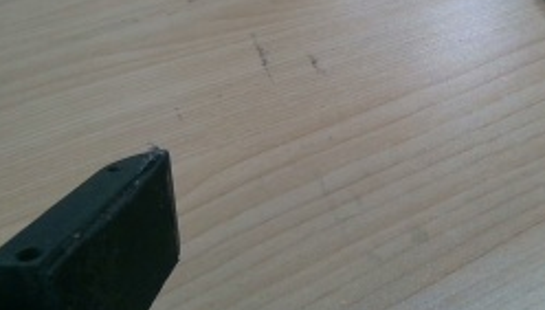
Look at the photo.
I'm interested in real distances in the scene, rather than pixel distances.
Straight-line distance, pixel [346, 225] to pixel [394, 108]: 5.8 centimetres.
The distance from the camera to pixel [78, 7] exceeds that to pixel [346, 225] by 14.4 centimetres.
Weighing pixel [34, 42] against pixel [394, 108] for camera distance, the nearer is pixel [394, 108].
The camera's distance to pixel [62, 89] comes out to 24.5 centimetres.
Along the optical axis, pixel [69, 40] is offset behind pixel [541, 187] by 12.8 centimetres.
